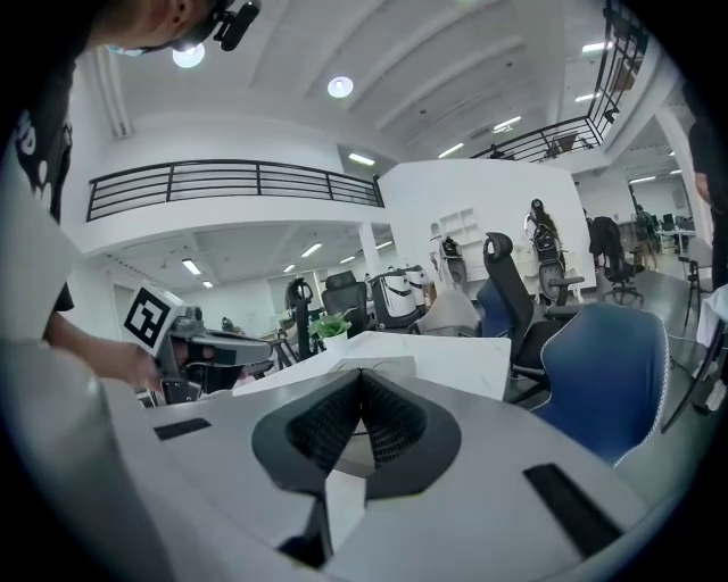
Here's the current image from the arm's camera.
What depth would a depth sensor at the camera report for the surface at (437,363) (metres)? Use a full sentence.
In this image, the depth of the surface at (437,363) is roughly 0.47 m.
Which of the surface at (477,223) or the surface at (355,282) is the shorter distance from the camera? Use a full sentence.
Comparing the surface at (477,223) and the surface at (355,282), the smaller distance from the camera belongs to the surface at (355,282).
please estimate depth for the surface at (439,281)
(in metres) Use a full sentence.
The range from the camera to the surface at (439,281) is 3.12 m.
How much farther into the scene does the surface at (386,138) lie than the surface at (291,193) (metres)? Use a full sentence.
The depth gap between the surface at (291,193) and the farther surface at (386,138) is 1.73 m.
